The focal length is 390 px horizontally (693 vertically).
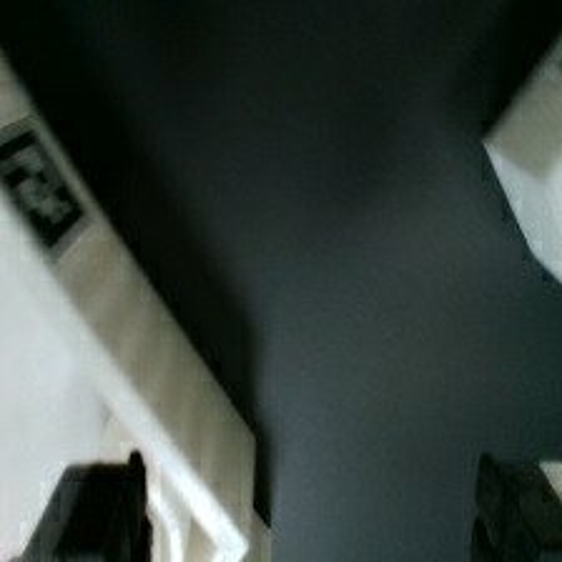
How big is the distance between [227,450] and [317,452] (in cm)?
3.7

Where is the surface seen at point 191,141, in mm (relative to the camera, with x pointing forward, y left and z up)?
(131, 31, 25)

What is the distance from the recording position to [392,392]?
152mm

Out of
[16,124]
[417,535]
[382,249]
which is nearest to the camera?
[16,124]

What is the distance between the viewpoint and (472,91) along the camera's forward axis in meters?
0.131

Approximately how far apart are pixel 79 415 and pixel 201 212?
60mm

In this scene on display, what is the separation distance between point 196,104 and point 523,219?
0.111 m

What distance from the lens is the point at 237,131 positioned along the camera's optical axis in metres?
0.131

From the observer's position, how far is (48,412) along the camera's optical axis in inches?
5.55

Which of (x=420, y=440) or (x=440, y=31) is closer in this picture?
(x=440, y=31)

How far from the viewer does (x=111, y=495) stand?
7.4cm

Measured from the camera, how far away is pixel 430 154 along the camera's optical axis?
0.134m

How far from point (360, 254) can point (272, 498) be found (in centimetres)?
6.6

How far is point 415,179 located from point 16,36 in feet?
0.429

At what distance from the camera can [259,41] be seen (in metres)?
0.126

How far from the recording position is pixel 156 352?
0.132m

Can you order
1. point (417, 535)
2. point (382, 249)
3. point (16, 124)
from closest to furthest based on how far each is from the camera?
point (16, 124) → point (382, 249) → point (417, 535)

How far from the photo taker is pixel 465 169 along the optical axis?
5.35 inches

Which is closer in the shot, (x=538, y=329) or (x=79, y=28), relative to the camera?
(x=79, y=28)

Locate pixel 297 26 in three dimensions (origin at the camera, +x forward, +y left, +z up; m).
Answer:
(0.125, -0.004, 0.044)

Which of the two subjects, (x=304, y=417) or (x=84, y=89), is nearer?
(x=84, y=89)

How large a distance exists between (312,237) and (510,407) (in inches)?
3.45

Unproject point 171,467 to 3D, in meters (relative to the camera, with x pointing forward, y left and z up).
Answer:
(0.126, 0.036, -0.034)
